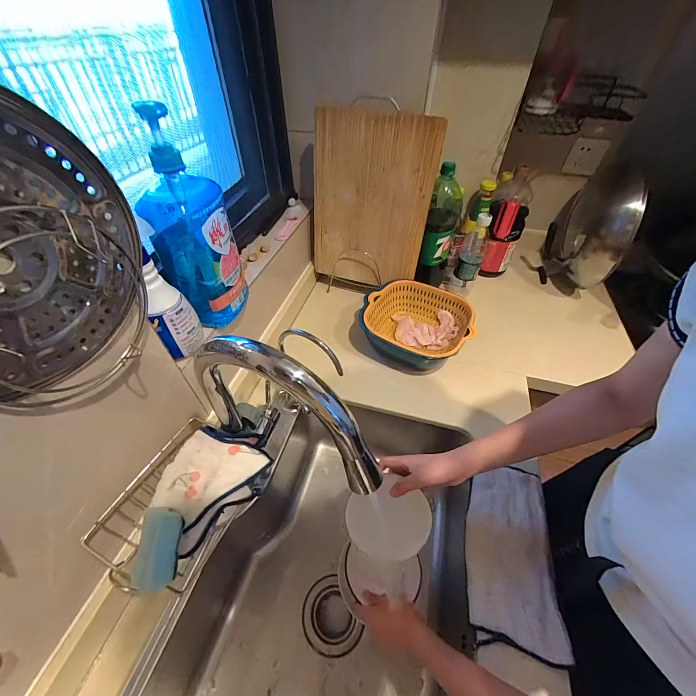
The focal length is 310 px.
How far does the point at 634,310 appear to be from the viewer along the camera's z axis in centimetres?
97.8

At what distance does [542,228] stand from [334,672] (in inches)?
49.84

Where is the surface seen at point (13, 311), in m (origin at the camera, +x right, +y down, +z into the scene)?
(-0.274, -0.030, 0.253)

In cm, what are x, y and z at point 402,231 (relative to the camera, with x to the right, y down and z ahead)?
(13.3, -28.1, 74.6)

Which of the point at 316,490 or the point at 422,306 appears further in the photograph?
the point at 422,306

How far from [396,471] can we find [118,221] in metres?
0.47

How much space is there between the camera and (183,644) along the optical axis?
20.48 inches

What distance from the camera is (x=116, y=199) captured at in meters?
0.30

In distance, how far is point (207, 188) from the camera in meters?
0.43

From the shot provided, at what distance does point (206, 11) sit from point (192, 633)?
3.774ft

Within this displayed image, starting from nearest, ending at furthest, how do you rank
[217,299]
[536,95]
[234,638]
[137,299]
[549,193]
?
[137,299] < [217,299] < [234,638] < [536,95] < [549,193]

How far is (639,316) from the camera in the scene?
0.97 meters

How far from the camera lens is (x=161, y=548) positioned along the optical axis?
0.30 meters

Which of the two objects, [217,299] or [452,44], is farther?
[452,44]

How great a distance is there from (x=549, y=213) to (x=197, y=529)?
4.002 feet

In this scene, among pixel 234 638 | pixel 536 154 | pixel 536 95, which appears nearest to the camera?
pixel 234 638

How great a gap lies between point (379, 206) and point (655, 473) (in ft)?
2.19

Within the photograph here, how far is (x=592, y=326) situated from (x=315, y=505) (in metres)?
0.86

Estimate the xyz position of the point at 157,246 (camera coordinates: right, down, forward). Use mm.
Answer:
(-261, -138, 421)

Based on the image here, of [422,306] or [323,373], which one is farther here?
[422,306]

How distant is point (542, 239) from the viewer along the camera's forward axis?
105.2cm

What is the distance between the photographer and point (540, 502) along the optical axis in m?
0.51

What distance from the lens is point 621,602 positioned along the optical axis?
12.64 inches
